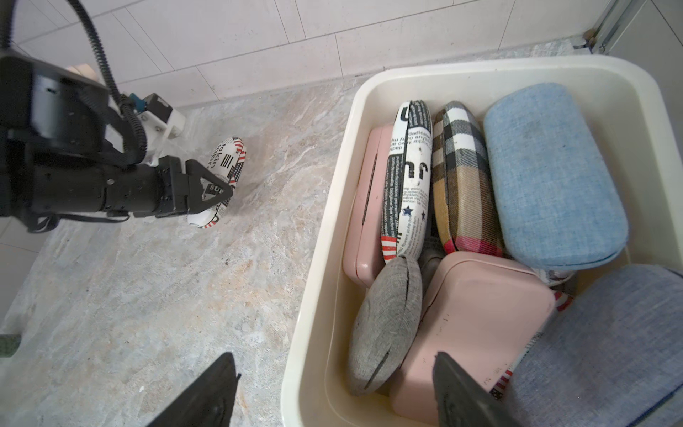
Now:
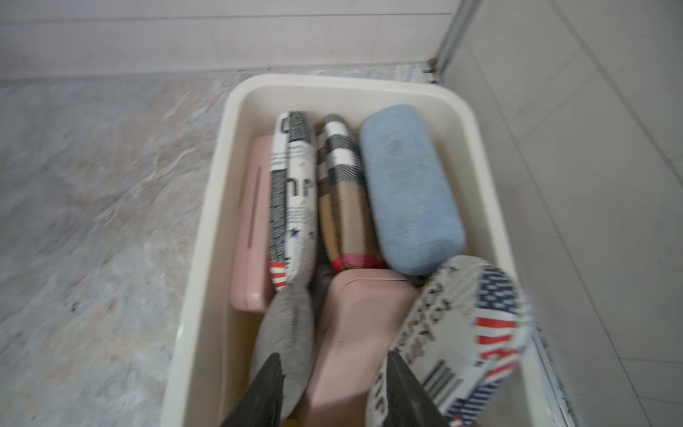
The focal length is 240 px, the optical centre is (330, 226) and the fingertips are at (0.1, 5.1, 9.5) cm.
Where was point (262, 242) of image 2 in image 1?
[375, 218]
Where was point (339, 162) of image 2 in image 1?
[459, 147]
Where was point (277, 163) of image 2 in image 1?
[396, 148]
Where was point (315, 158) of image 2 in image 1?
[431, 145]
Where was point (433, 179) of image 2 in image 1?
[582, 161]
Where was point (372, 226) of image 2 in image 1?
[493, 212]
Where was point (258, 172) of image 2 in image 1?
[375, 159]
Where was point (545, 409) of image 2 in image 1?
out of view
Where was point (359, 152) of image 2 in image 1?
[482, 138]
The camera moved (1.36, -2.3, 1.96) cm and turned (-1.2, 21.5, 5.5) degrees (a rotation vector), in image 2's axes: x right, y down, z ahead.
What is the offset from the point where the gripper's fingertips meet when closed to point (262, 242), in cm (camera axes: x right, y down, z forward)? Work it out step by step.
Match in image 1: (375, 218)
Lens distortion: small, but non-square pixels can throw off triangulation
Estimated depth ≈ 19.9 cm
Right of the camera = (x - centre x) * depth / focal length = (262 - 330) * 19.9 / 240 = -5.6 cm
Down from the camera = (y - centre y) * depth / focal length = (242 - 226) * 19.9 / 240 = 1.3 cm
Offset = (right, down, depth) - fingertips = (-5.6, 1.3, 19.9) - (0.1, 5.1, 9.5) = (-5.7, -3.8, 10.4) cm
Would closing now pinch that exact spot? no
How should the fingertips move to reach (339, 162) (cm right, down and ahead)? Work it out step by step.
Match in image 1: (459, 147)
Lens distortion: small
Corrected for the turn = (459, 147) rotated by (1.2, -21.5, -5.5) degrees = (352, 144)
Parallax in y = 144 - 162 = -18 px
Pixels from centre = 144 - 226 = -82 px
Depth = (focal length * move down - pixels from centre * move ahead) / parallax = (240 * (-2.3) - (-82) * 1.96) / (-18) = (-552 - (-160.72)) / (-18) = -391.28 / (-18) = 21.7 cm
Right of the camera ≈ 0.8 cm
Down from the camera ≈ -5.4 cm
Offset = (right, down, depth) - fingertips = (0.8, -5.4, 21.7) - (0.1, 5.1, 9.5) = (0.7, -10.5, 12.2) cm
Would closing now pinch that exact spot? no
